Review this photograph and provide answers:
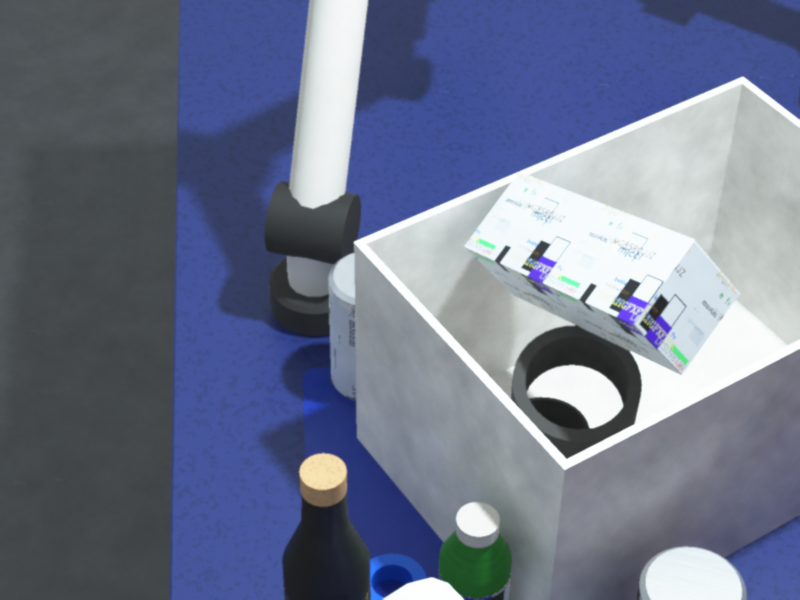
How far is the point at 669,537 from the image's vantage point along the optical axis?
1250 millimetres

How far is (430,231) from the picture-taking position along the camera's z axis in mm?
1291

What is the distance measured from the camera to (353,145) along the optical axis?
1.688 meters

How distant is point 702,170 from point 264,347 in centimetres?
40.9

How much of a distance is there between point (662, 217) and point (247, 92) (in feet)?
1.649

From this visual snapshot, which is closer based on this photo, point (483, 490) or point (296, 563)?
point (296, 563)

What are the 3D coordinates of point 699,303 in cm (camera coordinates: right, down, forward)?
(20.7, 0.2, 117.0)

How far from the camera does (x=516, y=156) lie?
1.678 m

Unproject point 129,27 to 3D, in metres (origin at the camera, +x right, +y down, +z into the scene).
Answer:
(-0.494, -0.498, 3.096)

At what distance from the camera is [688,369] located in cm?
146.6

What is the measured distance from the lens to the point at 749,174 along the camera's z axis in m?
1.441

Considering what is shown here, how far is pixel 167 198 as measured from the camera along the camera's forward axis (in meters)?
2.756

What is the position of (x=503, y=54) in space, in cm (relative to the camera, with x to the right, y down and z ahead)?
(11.0, -26.1, 180.0)

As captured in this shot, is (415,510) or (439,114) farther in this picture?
(439,114)

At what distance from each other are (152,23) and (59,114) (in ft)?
0.987

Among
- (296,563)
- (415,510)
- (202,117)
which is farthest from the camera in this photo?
(202,117)

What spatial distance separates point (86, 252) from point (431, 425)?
1.498m

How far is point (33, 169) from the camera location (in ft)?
9.204

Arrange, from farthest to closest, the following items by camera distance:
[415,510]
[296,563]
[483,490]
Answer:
[415,510], [483,490], [296,563]

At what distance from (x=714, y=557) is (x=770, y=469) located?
0.381 ft

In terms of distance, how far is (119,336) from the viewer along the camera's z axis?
2.530 meters

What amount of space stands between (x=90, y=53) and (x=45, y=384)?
809 mm

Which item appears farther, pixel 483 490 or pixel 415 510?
pixel 415 510
